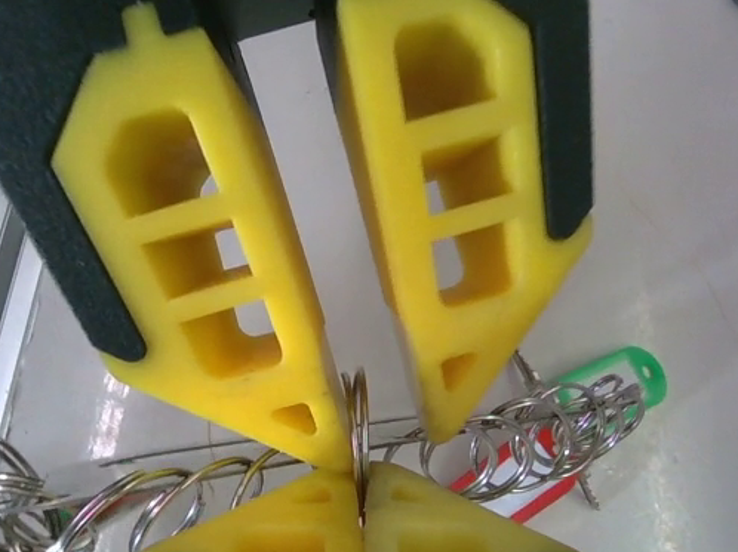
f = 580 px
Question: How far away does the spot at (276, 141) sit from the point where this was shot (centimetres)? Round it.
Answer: 23 centimetres

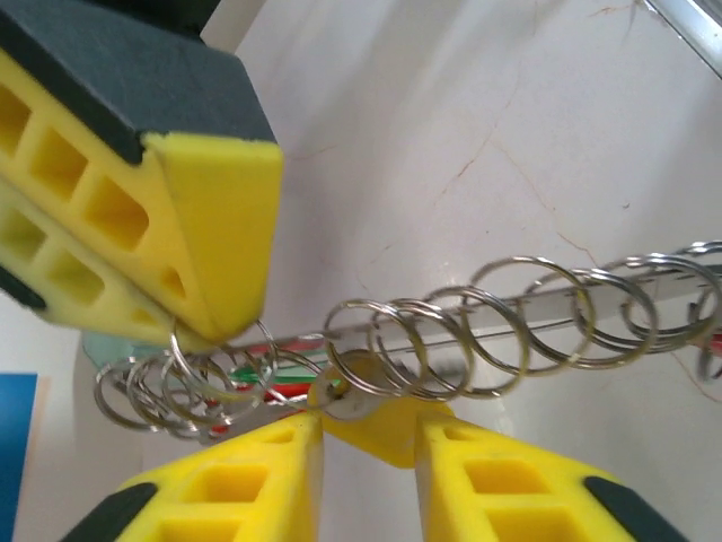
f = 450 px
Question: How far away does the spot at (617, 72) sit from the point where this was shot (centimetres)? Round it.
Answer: 21 centimetres

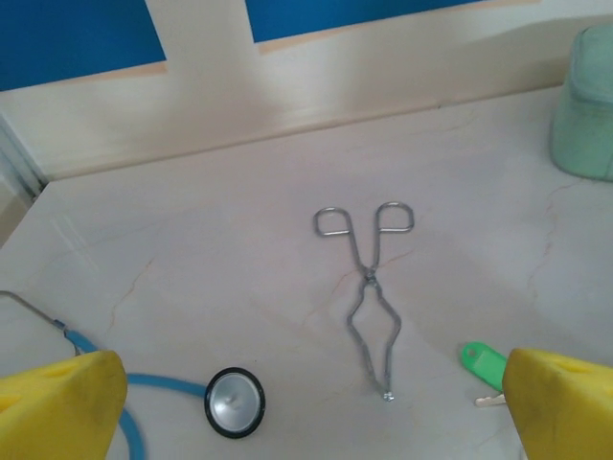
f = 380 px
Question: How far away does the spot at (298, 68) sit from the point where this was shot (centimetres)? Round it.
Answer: 55 centimetres

